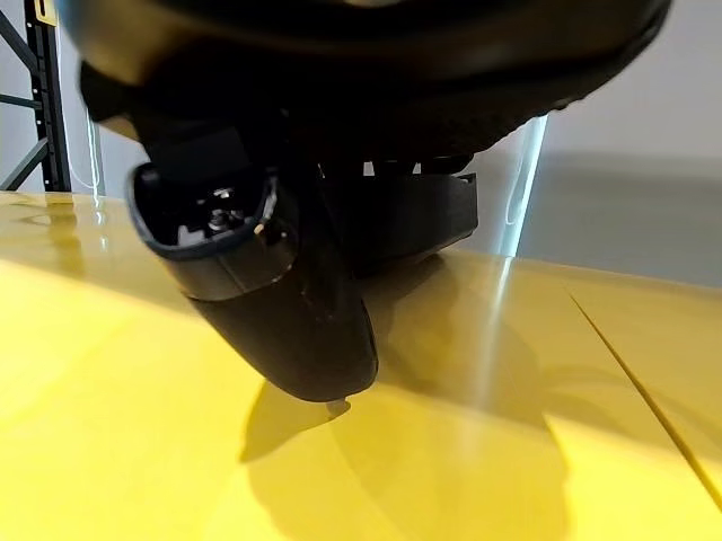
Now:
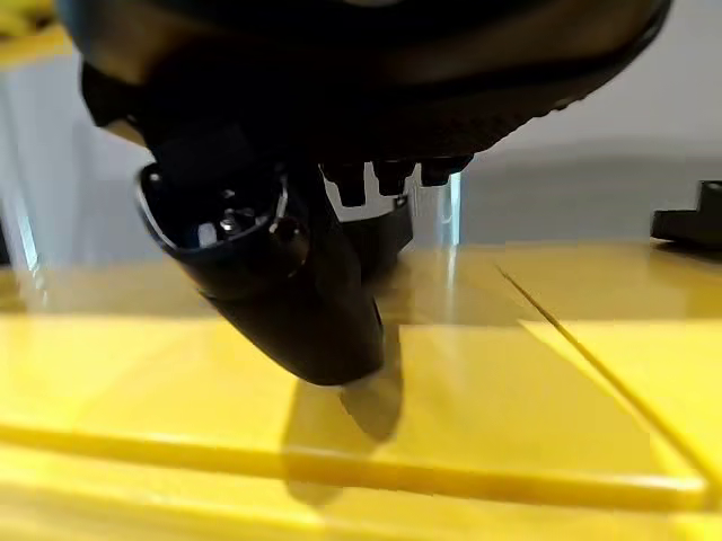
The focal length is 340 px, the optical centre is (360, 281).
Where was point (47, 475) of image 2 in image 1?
out of view
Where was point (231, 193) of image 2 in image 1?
on the gripper
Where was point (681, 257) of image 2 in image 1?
out of view
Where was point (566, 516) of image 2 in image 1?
out of view
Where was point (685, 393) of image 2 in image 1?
out of view
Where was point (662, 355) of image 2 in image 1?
out of view
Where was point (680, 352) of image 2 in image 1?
out of view
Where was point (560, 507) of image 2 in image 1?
out of view
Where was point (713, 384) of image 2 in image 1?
out of view
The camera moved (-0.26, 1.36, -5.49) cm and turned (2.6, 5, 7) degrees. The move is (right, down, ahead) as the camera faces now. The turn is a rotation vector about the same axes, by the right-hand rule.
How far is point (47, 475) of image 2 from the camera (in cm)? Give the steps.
In image 1: out of view, so can't triangulate
Estimated depth ≈ 8.8 cm
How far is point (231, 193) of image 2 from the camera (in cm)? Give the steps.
In image 1: it moves with the camera, so can't triangulate
Estimated depth ≈ 6.0 cm
